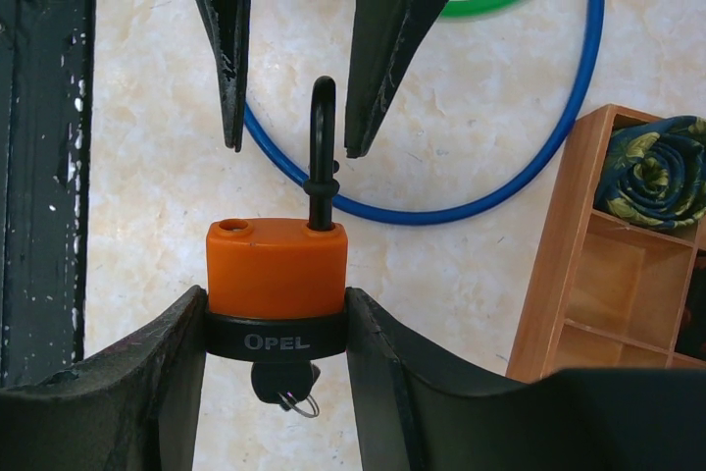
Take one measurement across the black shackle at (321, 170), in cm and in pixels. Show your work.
Physical size ~ 4.5 cm
Opposite edges: (321, 77), (321, 231)
Apparent size = 231 - 77 = 154 px
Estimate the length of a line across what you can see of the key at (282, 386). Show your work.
Physical size ~ 2.1 cm
Opposite edges: (253, 387), (313, 385)
Apparent size = sqrt((313 - 253)**2 + (387 - 385)**2) = 60 px
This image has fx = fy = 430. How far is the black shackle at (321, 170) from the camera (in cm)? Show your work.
Distance = focal length * physical size / apparent size = 430 * 4.5 / 154 = 12.6 cm
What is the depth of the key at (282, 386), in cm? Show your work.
Distance = focal length * physical size / apparent size = 430 * 2.1 / 60 = 15.1 cm
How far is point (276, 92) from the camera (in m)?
0.376
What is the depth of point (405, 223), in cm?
36.0
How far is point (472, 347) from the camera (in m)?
0.360
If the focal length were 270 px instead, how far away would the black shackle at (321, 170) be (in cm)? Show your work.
Distance = focal length * physical size / apparent size = 270 * 4.5 / 154 = 7.9 cm
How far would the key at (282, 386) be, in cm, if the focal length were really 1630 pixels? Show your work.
Distance = focal length * physical size / apparent size = 1630 * 2.1 / 60 = 57.0 cm
